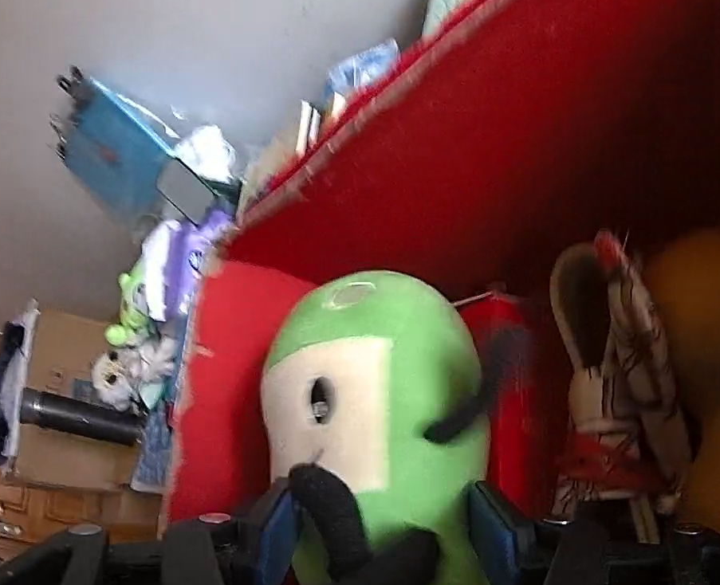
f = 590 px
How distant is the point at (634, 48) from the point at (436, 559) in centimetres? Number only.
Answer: 13.9
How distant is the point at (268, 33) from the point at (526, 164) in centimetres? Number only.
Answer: 56.1
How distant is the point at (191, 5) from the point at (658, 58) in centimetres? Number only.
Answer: 61.4
